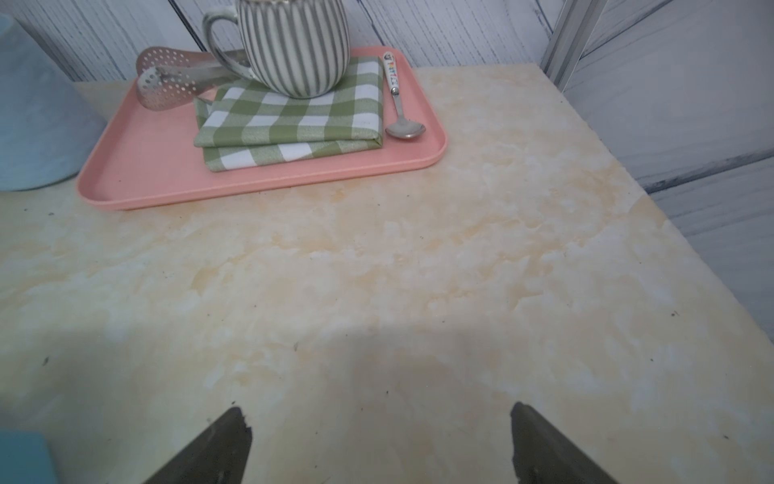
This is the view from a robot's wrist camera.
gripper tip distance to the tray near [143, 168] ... 27.9 centimeters
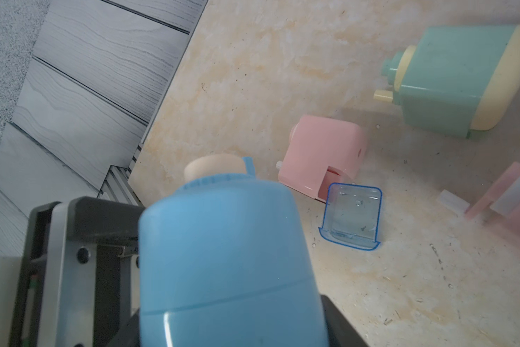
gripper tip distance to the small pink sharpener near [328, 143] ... 17.5 centimeters
